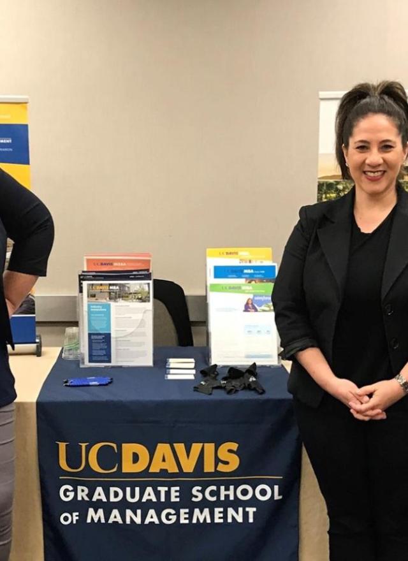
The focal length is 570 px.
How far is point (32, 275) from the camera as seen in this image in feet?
4.80

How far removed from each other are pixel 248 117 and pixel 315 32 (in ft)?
1.54

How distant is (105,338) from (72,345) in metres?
0.23

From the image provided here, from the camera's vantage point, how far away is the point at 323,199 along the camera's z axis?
223 centimetres

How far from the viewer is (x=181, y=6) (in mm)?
2520

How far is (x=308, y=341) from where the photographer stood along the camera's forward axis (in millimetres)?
1375

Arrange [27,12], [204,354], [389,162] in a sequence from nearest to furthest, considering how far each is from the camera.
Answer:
[389,162], [204,354], [27,12]

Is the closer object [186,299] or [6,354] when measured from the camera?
[6,354]

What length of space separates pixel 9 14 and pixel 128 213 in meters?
1.01

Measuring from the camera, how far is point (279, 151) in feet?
8.62

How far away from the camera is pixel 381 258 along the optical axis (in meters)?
1.30

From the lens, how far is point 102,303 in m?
1.86

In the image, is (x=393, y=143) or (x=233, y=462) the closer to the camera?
(x=393, y=143)

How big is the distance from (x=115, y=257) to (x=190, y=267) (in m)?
0.76

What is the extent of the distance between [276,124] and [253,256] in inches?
33.5

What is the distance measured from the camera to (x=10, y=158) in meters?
2.00

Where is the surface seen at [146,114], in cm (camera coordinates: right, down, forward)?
(-26, -75, 258)

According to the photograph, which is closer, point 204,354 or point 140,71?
point 204,354

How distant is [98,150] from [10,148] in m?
0.65

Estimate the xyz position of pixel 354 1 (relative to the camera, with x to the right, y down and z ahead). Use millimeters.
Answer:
(669, -1237, 2535)

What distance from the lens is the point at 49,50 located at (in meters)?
2.53

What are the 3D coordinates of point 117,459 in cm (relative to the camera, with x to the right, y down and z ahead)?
(-25, 52, 165)

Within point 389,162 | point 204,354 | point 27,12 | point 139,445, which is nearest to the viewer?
point 389,162
